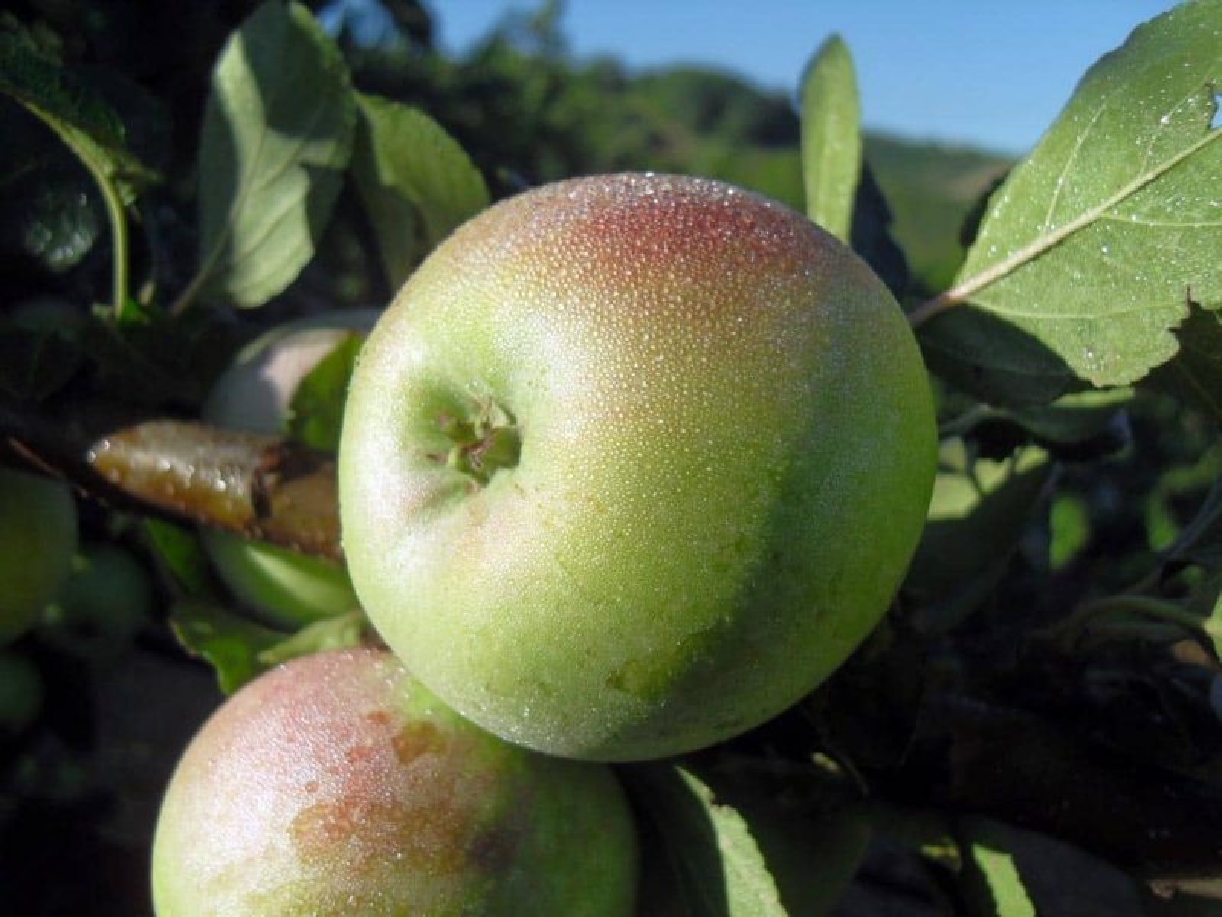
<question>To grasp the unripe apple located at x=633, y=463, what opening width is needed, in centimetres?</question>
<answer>6.8</answer>
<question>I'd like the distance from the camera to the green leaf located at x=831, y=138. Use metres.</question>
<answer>0.236</answer>
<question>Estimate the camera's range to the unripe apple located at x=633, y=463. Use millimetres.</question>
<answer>174</answer>
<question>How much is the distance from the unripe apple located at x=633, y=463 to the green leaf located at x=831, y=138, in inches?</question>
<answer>3.3</answer>
